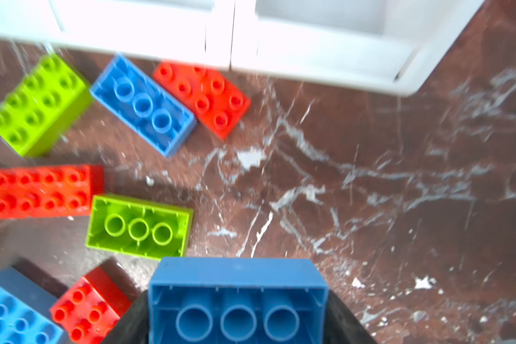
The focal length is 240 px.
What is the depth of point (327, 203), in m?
0.181
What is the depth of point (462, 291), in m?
0.180
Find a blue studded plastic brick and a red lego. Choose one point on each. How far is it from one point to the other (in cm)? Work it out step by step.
Blue studded plastic brick: pixel (237, 314), depth ≈ 8.9 cm
Red lego: pixel (218, 104), depth ≈ 16.3 cm
Gap across the image ≈ 9.2 cm
Depth gap = 16.3 − 8.9 = 7.4 cm
Straight-line distance = √(gap across the image² + depth gap²) = √(9.2² + 7.4²) = 11.8 cm
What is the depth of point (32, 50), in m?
0.183
